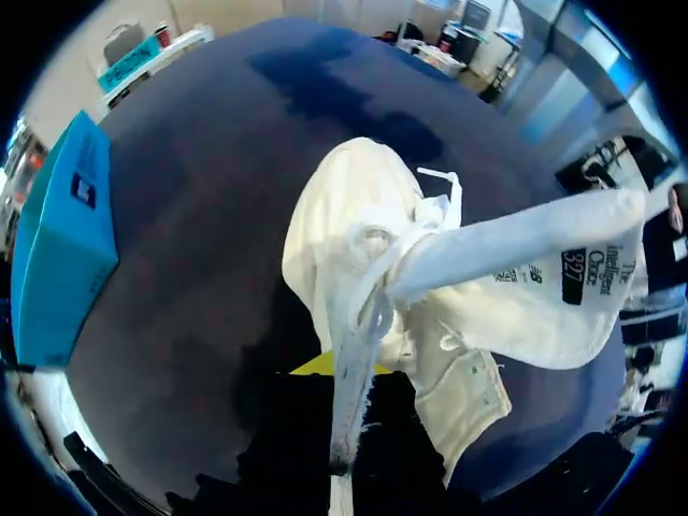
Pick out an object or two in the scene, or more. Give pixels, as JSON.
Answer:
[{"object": "tongue", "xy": [527, 258]}]

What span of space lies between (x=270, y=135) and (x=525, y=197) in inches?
14.03

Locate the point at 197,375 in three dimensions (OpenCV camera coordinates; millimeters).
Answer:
(-140, 108, 167)

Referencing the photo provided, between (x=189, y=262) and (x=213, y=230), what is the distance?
42 mm

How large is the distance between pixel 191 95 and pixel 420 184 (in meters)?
0.437

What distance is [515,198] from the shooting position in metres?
0.236

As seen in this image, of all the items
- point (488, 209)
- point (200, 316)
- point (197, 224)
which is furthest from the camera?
point (488, 209)

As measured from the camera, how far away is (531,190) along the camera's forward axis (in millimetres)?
245

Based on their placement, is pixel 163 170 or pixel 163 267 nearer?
pixel 163 267

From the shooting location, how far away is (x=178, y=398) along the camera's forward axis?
0.158 m

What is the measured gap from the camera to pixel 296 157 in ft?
0.748

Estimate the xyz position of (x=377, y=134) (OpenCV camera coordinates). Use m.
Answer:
(0.043, -0.156, 0.243)

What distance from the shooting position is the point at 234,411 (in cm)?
16.2

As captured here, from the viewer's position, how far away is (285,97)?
0.257 meters

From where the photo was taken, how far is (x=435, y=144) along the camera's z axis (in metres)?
0.246

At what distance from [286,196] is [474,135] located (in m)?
0.287

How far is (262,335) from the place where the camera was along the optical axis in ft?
0.597

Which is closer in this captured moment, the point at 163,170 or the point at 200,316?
the point at 200,316
